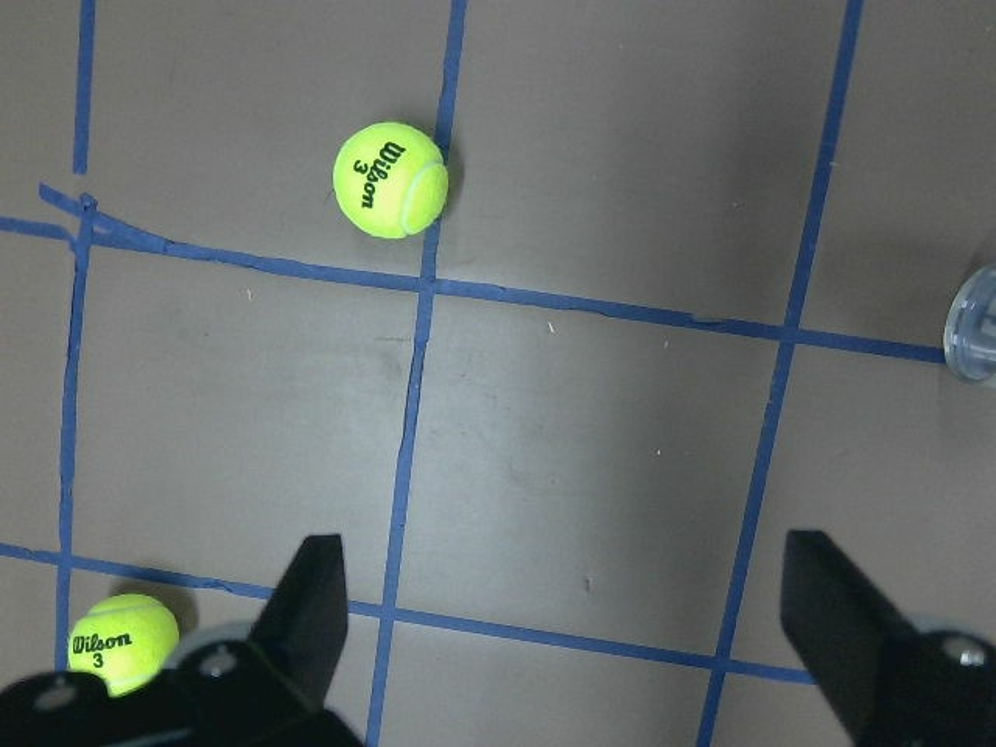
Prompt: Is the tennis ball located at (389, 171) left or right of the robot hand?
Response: Left.

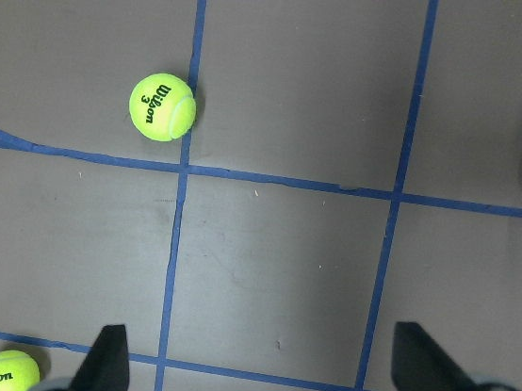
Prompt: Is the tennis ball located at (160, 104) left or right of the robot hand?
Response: Left.

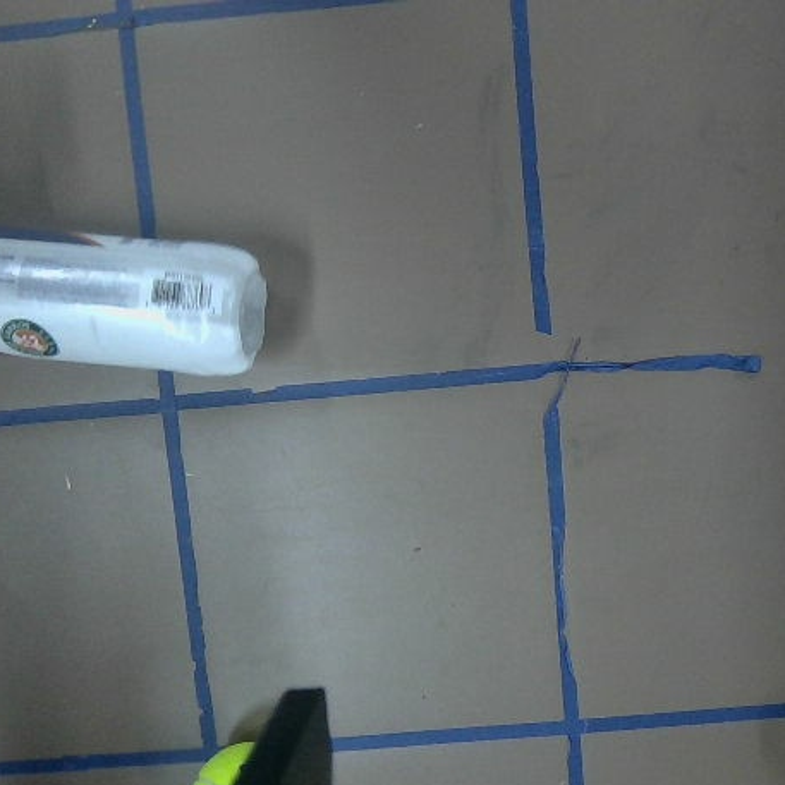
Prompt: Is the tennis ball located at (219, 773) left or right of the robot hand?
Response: Left.

